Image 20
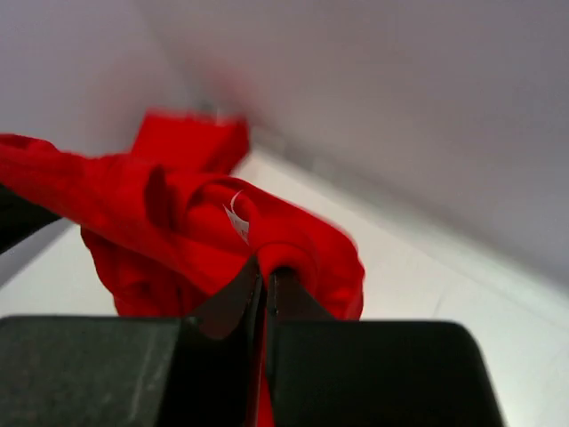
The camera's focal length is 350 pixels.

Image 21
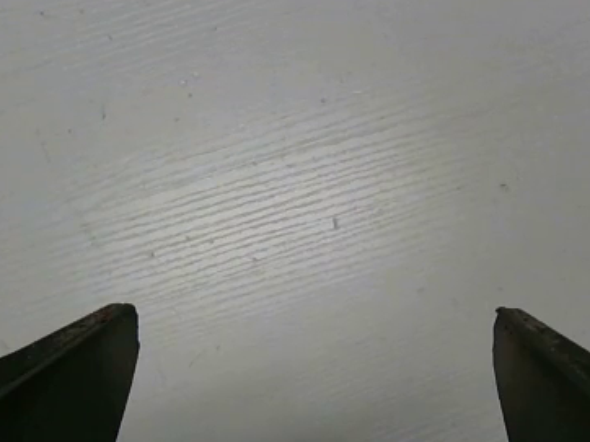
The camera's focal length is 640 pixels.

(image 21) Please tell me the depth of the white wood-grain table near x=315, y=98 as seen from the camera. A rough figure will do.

33 cm

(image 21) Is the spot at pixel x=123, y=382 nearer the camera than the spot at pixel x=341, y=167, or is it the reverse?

The spot at pixel x=123, y=382

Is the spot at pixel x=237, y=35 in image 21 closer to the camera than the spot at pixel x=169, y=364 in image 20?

No

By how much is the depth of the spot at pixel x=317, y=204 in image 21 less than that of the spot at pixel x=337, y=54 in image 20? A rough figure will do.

6 cm

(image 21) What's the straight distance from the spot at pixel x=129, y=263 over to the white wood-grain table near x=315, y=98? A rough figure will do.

12 cm

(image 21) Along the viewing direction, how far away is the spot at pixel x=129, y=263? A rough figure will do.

31 cm

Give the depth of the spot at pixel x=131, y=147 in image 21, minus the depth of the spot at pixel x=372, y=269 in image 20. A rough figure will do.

-13 cm

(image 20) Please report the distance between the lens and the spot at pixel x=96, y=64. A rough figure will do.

65 cm

